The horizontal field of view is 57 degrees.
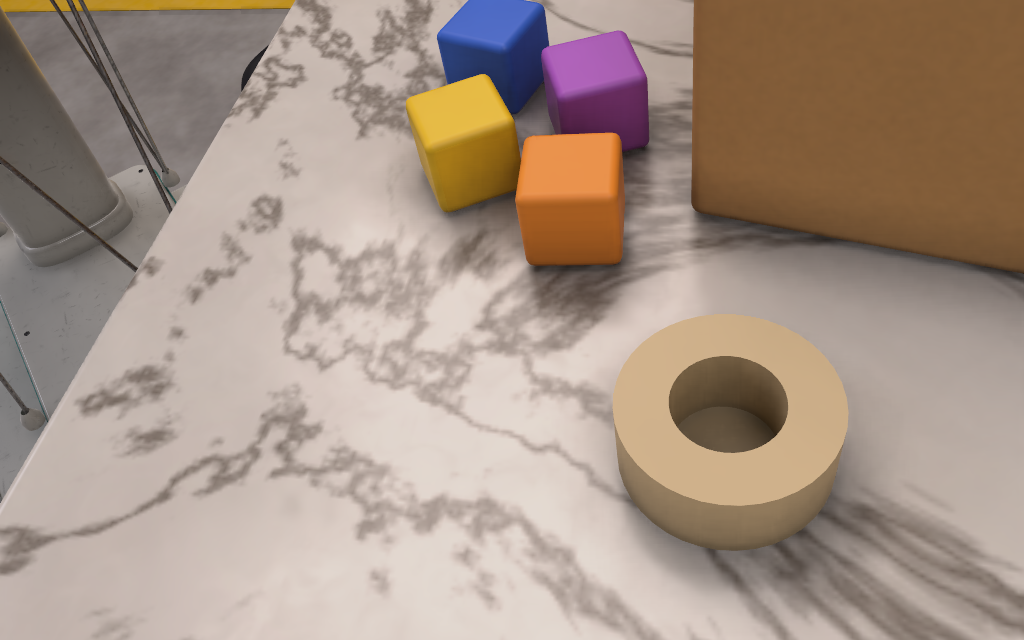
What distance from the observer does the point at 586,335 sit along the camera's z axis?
0.544 metres

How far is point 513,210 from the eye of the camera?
24.36 inches

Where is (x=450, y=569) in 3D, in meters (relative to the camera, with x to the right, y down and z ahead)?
(-0.030, 0.123, 0.463)

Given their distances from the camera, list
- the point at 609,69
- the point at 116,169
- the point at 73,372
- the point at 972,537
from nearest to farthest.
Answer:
1. the point at 972,537
2. the point at 609,69
3. the point at 73,372
4. the point at 116,169

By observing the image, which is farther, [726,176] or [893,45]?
[726,176]

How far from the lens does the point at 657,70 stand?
692 millimetres

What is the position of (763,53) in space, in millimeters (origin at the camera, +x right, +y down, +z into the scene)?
(130, -137, 482)

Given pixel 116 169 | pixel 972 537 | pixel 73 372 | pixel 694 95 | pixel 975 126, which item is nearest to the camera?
pixel 972 537

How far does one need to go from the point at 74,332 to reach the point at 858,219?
1152 mm

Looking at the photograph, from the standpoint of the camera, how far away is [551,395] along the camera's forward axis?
0.521 meters

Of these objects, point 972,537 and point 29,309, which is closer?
point 972,537

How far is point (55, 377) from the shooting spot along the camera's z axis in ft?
4.231

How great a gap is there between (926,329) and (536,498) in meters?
0.234

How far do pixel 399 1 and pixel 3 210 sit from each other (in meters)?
0.855

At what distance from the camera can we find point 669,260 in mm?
572

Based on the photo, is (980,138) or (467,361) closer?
(980,138)

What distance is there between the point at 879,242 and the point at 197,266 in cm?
43.2

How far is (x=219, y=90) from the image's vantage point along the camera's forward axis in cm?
206.1

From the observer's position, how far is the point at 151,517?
506mm

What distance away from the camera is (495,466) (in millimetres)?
497

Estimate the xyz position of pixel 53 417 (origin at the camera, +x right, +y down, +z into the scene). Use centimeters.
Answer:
(-27.5, 5.8, 56.2)

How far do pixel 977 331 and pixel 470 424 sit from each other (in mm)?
280

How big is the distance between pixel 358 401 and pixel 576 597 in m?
0.172
